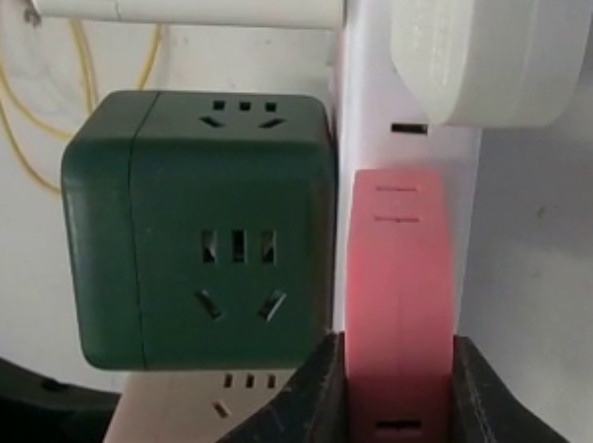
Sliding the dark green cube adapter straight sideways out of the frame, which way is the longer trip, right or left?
right
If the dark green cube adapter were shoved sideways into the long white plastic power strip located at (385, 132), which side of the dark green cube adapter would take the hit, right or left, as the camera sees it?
right
